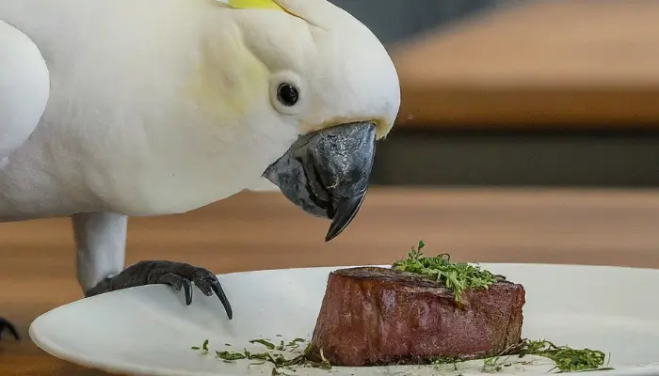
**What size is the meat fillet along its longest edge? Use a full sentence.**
The true length of the meat fillet, not its pixel size, is 3.1 inches.

